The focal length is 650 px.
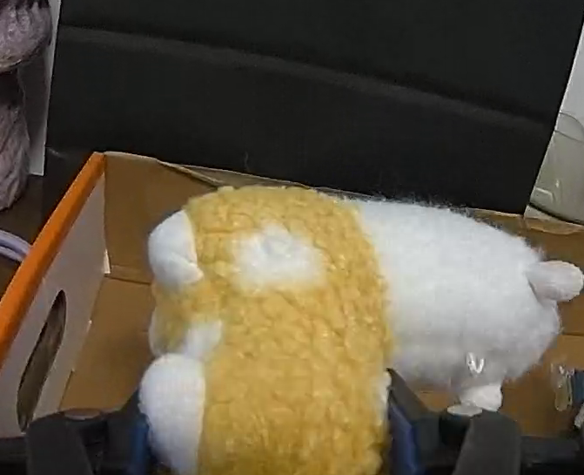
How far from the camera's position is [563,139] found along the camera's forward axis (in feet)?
1.39

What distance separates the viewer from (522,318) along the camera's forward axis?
0.545 ft

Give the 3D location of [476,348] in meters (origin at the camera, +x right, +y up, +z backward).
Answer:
(0.048, -0.029, -0.164)

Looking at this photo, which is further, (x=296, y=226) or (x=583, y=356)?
(x=583, y=356)

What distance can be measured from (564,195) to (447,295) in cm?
29.2

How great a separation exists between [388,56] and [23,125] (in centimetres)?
22.5

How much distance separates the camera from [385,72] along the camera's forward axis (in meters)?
0.30

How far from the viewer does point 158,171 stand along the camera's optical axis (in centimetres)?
30.7

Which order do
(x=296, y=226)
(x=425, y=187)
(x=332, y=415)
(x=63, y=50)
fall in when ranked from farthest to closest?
(x=425, y=187) > (x=63, y=50) > (x=296, y=226) > (x=332, y=415)

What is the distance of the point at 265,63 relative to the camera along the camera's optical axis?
11.91 inches

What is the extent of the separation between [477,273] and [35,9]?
282 millimetres

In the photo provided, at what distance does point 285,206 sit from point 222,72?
0.547ft

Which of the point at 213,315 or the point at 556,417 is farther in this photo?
the point at 556,417

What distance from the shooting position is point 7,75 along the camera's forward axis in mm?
341

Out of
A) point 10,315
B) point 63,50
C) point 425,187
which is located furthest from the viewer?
point 425,187

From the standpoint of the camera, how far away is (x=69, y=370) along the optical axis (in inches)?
10.37

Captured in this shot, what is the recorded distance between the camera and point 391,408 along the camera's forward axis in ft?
0.40

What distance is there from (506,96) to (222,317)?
8.87 inches

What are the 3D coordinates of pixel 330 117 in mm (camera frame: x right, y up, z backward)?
(19, 58, -313)

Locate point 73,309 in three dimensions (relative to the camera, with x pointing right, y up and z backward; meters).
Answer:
(-0.094, -0.031, -0.268)

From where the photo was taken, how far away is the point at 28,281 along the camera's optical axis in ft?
0.66

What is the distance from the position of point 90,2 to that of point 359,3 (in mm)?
127

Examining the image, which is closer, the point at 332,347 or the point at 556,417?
the point at 332,347
